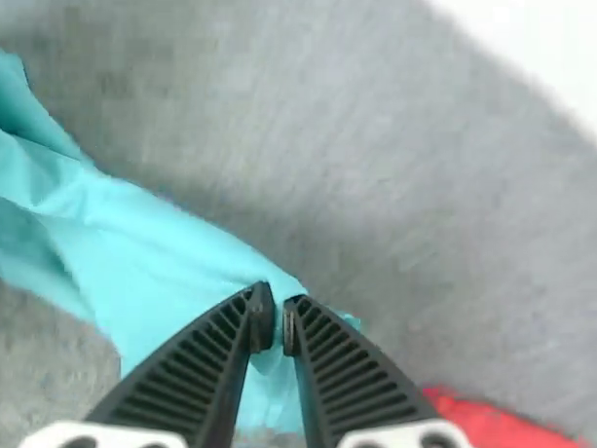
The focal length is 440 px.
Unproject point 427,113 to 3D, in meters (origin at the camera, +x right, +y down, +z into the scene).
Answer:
(0.107, -0.092, 0.363)

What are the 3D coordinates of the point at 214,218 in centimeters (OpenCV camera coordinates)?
(-5.8, -0.4, 30.7)

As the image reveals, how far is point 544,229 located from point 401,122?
0.517 feet

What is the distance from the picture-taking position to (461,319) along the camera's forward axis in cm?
34.4

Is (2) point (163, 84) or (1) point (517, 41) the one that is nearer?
(2) point (163, 84)

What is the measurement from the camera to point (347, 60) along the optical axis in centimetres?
35.0

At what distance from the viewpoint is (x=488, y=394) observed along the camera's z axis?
1.116 feet

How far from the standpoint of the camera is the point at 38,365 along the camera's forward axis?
10.52 inches

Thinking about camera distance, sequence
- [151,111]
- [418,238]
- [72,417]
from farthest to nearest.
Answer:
[418,238] > [151,111] > [72,417]

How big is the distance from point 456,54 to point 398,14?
60mm

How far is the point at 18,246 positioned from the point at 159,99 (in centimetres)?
13.2

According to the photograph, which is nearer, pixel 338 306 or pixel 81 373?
pixel 81 373

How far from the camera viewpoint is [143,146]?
302mm

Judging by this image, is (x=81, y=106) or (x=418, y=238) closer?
(x=81, y=106)

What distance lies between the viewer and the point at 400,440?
0.073 m

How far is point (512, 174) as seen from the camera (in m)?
0.377

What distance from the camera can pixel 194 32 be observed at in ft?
1.053

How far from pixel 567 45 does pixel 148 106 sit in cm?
31.6

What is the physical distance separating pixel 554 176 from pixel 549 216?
38 millimetres

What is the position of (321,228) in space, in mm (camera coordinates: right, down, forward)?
(17, 3, 326)

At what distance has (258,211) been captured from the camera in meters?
0.315

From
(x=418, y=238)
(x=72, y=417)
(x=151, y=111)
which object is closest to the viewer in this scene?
(x=72, y=417)

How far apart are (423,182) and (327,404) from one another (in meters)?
0.290
